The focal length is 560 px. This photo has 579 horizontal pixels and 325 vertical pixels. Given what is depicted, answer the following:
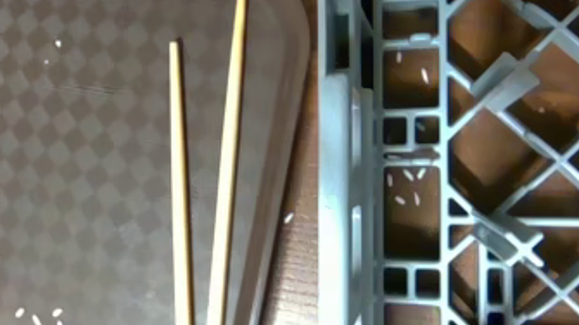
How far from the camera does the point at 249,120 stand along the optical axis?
28.0 cm

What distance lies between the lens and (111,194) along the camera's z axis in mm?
294

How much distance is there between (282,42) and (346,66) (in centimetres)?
9.7

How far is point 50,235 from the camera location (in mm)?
301

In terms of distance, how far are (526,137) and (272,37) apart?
4.82 inches

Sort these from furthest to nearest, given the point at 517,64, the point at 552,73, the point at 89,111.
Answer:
the point at 89,111 → the point at 552,73 → the point at 517,64

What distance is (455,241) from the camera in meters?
0.253

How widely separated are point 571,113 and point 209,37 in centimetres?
16.8

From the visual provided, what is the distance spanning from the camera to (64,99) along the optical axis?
0.987 feet

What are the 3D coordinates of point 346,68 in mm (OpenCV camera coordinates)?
(18, -30, 185)

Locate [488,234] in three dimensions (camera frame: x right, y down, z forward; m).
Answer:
(0.082, 0.030, 0.246)

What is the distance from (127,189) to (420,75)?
0.158m

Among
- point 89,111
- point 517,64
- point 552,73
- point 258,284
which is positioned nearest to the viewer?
point 517,64

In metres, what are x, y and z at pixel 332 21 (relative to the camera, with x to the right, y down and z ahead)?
(0.013, -0.044, 0.180)

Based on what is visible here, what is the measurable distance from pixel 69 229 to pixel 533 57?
0.241 metres

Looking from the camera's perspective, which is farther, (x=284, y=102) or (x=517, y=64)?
(x=284, y=102)

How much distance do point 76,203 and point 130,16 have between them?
0.347 feet

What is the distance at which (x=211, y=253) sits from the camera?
0.282 meters

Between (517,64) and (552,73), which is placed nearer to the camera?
(517,64)

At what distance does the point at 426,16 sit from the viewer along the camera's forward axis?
26.1cm

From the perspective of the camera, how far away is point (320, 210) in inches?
6.96

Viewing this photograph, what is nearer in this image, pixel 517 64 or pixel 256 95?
pixel 517 64

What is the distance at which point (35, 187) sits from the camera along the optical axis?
304 mm
